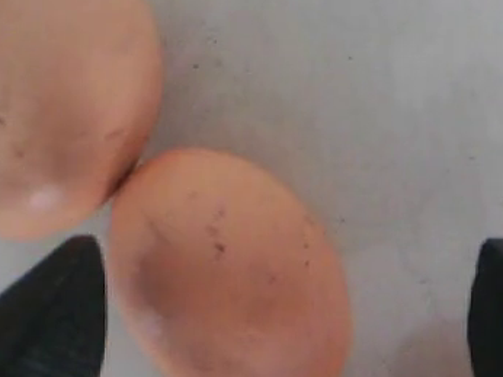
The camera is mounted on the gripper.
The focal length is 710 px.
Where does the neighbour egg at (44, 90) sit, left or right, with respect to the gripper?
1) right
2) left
2)
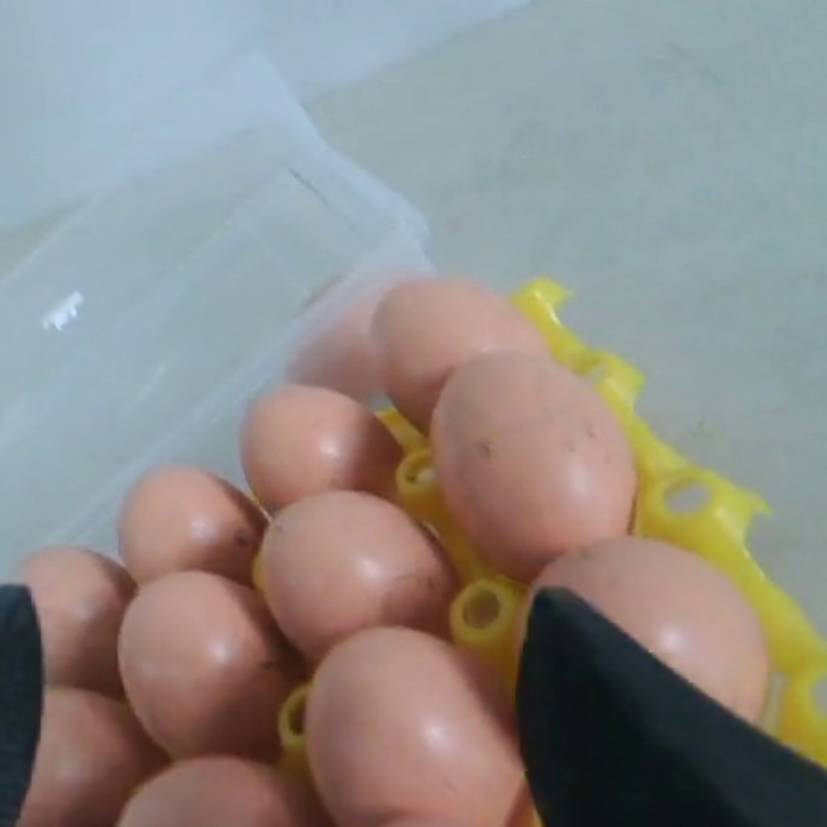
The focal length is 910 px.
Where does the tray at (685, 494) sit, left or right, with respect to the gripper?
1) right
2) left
1)
